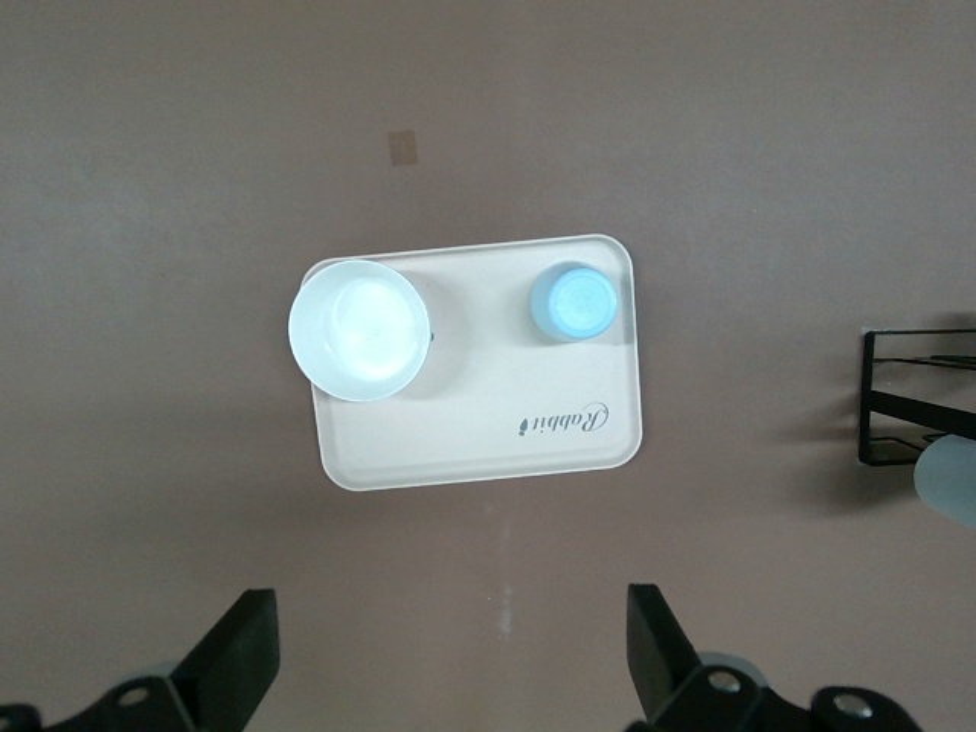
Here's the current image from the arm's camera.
Does moving the gripper forward 78 cm result in the fingertips passing the white bowl at 357,321? Return a boolean. -> True
Moving the light blue cup toward the white bowl at 357,321: is that a move to the left or to the right in this view? -> left
